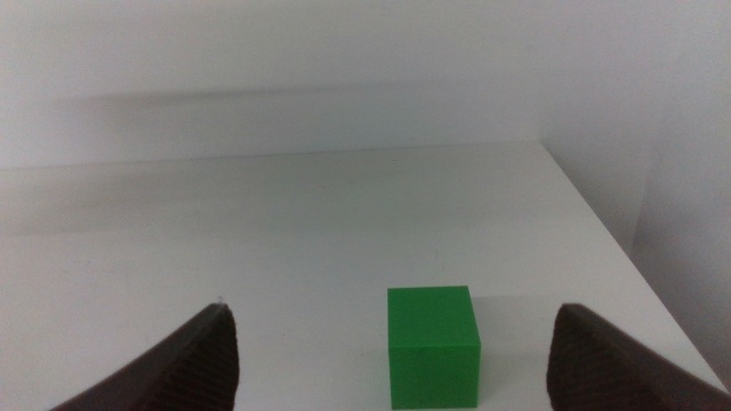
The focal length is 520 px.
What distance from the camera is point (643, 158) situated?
2.189ft

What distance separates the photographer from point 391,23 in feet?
1.899

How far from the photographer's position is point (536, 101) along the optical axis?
2.055ft

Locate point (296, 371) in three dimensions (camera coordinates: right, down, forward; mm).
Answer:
(-47, 113, 349)

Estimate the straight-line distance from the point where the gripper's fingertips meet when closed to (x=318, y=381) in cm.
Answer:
24.1

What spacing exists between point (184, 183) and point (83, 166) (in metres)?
0.155

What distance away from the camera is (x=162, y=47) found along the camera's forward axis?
58.7cm

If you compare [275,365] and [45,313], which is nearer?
[275,365]

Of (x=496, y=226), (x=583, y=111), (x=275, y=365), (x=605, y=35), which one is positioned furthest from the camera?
(x=583, y=111)

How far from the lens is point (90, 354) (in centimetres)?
36.5

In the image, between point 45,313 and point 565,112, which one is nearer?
point 45,313

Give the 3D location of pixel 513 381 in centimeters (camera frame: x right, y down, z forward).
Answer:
(9.5, 11.4, 33.4)

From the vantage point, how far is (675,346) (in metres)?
0.350

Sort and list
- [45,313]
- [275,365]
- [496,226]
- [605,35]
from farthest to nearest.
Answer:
[605,35], [496,226], [45,313], [275,365]

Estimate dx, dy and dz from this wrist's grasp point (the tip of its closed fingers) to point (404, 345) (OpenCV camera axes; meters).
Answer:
(0.015, 0.046, 0.167)

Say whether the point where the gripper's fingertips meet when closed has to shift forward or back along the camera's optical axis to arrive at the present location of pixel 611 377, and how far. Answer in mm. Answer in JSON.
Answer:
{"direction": "back", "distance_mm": 27}

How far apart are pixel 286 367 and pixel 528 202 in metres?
0.304

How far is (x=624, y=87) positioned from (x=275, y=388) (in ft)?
1.741

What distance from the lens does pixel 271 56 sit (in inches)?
23.41

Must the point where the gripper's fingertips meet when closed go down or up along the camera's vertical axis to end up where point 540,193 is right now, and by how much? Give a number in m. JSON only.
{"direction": "up", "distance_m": 0.043}

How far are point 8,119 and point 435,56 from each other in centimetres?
51.7

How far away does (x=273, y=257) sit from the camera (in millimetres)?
460

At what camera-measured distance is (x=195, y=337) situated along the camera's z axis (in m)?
0.097

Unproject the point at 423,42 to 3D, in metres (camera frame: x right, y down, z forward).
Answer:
(0.065, -0.184, 0.590)

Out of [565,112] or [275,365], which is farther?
[565,112]

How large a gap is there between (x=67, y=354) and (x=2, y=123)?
40.3 centimetres

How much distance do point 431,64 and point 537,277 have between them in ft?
0.961
